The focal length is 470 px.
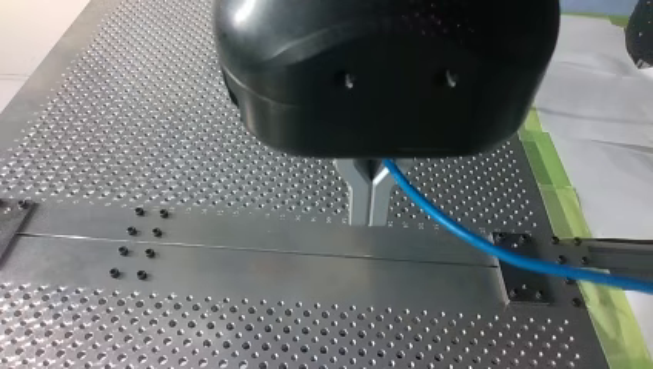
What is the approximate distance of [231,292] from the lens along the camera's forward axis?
0.522 metres

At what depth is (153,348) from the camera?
18.70 inches

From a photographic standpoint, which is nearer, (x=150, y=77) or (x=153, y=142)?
(x=153, y=142)

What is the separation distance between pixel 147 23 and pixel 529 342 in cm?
83.3

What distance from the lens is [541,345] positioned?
1.660ft

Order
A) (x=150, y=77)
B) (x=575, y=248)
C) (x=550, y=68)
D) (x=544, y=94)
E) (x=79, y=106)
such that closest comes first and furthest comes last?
(x=575, y=248) < (x=79, y=106) < (x=150, y=77) < (x=544, y=94) < (x=550, y=68)

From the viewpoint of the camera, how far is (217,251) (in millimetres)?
557

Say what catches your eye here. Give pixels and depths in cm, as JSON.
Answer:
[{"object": "green tape", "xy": [555, 177], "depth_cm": 68.3}]

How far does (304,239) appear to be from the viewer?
22.77 inches

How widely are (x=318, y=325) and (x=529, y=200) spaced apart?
0.348 m

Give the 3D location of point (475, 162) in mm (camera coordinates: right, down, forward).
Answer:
(212, -55, 693)

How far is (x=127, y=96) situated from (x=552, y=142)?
0.672 m

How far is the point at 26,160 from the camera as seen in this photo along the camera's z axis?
63.2cm

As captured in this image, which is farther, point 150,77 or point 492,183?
point 150,77

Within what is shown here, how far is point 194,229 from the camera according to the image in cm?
57.5

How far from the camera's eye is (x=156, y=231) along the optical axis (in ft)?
1.866

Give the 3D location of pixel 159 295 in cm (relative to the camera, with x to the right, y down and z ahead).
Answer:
(-18.9, 10.6, 51.4)

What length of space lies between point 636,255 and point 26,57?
77.97 inches
